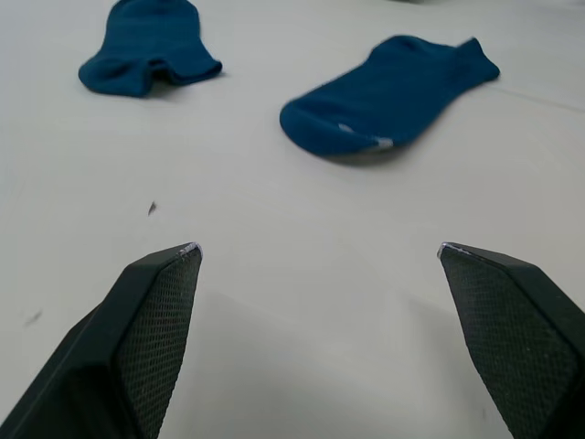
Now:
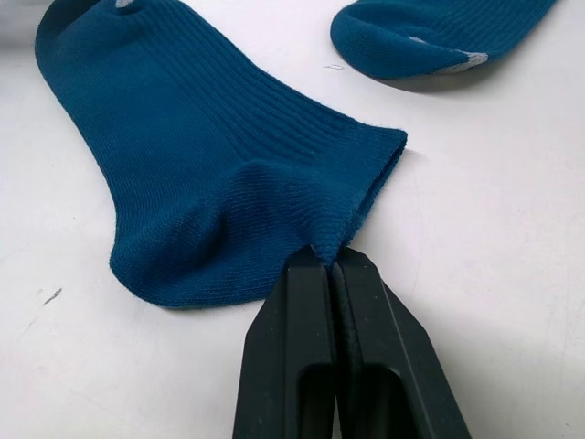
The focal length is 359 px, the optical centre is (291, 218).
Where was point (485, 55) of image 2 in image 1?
[391, 141]
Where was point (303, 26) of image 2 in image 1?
[259, 111]
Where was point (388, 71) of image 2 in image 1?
[321, 149]
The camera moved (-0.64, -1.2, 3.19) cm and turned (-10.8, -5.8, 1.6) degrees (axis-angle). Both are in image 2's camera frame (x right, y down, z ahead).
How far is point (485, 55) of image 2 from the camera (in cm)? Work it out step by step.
Same point in image 1: (391, 141)
Lens distortion: small
With the camera's turn undone = (391, 141) rotated by (10.8, 5.8, -1.6) degrees = (436, 58)
Shift in x = 436 - 485 = -49 px
Pixels from centre = 436 - 291 = 145 px
Depth = (focal length * move right - pixels from centre * move ahead) / shift = (359 * (-0.64) - 145 * 3.19) / (-49) = (-229.76 - 462.55) / (-49) = -692.31 / (-49) = 14.1 cm
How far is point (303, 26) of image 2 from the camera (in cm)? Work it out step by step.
Same point in image 1: (259, 111)
Lens distortion: small
With the camera's turn undone = (259, 111) rotated by (10.8, 5.8, -1.6) degrees = (290, 33)
Shift in x = 290 - 303 = -13 px
Pixels from centre = 290 - 291 = -1 px
Depth = (focal length * move right - pixels from centre * move ahead) / shift = (359 * (-0.64) - (-1) * 3.19) / (-13) = (-229.76 - (-3.19)) / (-13) = -226.57 / (-13) = 17.4 cm
